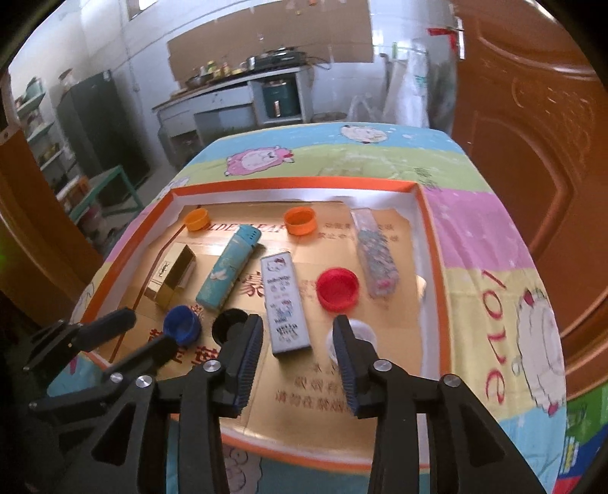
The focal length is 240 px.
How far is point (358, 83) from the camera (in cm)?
141.0
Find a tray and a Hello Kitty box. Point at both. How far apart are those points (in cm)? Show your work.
Tray: pixel (429, 212), depth ≈ 16.9 cm
Hello Kitty box: pixel (285, 304), depth ≈ 15.6 cm
Offset in the image plane ≈ 13.5 cm
Depth offset = 16.9 - 15.6 = 1.3 cm
Total distance = sqrt(offset in the image plane^2 + depth offset^2) = sqrt(13.5^2 + 1.3^2) = 13.6 cm
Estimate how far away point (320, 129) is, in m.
0.415
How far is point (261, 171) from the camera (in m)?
0.325
